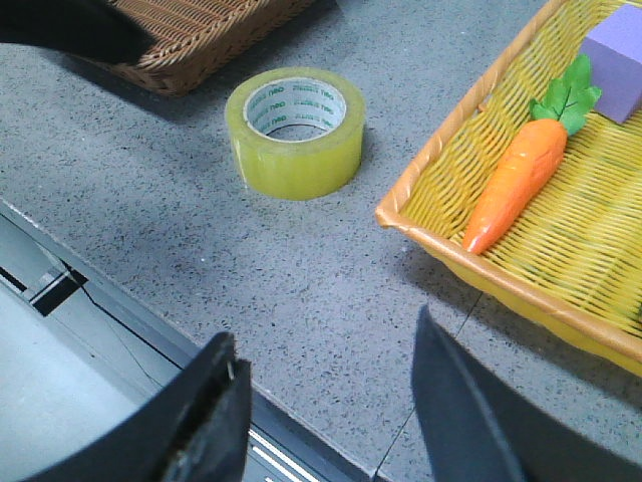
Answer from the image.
Does the end effector have to travel left to line up with the yellow basket near (565, 268)?
No
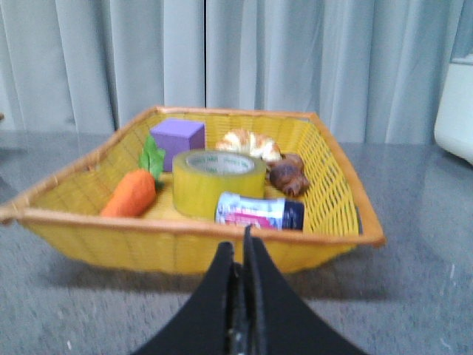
Does the end effector have to travel left to line up with the toy carrot near (135, 192)?
Yes
